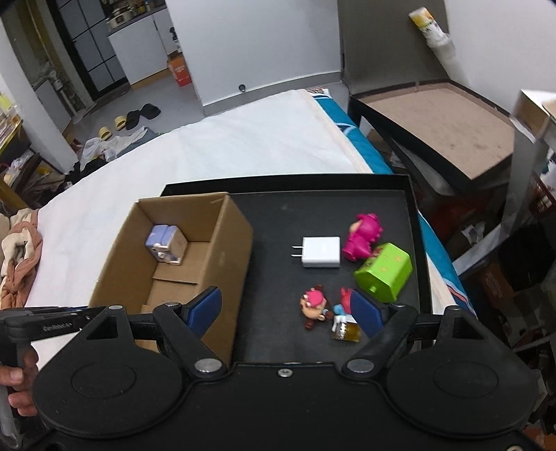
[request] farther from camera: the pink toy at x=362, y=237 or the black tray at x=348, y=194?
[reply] The black tray, it's more distant.
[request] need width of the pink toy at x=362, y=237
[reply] Best guess: 3.6 cm.
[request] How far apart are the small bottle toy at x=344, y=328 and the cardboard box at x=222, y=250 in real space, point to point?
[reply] I'd say 15.6 cm.
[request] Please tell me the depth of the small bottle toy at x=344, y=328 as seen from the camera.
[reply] 26.4 cm, roughly.
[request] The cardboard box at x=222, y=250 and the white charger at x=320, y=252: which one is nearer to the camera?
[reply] The cardboard box is nearer the lens.
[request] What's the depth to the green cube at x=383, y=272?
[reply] Looks like 26.9 cm.
